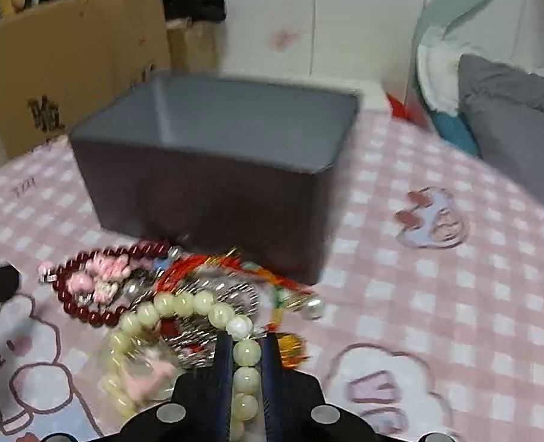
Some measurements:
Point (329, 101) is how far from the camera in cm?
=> 19.7 cm
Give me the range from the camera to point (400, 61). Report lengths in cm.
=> 125.0 cm
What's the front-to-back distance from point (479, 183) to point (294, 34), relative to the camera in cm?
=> 99.6 cm
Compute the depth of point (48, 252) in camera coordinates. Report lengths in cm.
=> 20.0 cm
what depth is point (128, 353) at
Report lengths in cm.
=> 13.8 cm
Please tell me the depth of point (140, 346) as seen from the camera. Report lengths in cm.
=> 14.1 cm
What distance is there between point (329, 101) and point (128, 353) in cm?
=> 16.2 cm
